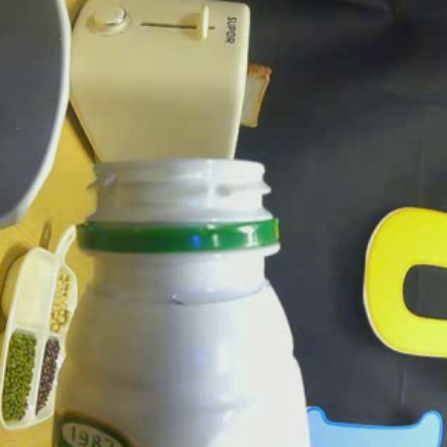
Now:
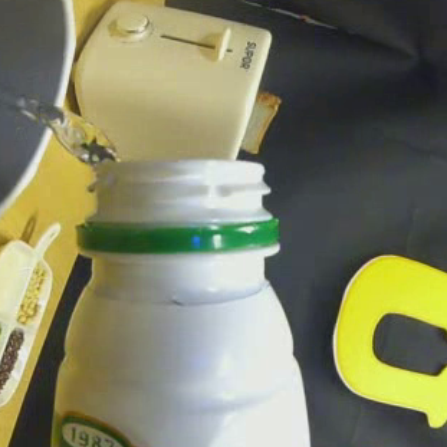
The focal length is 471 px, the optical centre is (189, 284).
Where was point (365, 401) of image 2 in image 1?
[406, 356]
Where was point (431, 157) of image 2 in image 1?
[425, 107]
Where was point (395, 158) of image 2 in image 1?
[390, 113]
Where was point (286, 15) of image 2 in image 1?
out of view
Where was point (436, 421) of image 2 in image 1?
out of view
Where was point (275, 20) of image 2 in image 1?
out of view
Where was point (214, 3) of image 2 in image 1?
out of view
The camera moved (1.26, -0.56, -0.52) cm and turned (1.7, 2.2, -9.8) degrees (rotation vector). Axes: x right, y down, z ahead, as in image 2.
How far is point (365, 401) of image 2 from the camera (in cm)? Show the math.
Same point in image 1: (406, 356)
Lens distortion: too large to triangulate
Depth by eye ≈ 80.2 cm
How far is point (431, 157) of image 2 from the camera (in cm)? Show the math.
Same point in image 1: (425, 107)
Lens distortion: too large to triangulate
Depth by eye ≈ 92.5 cm
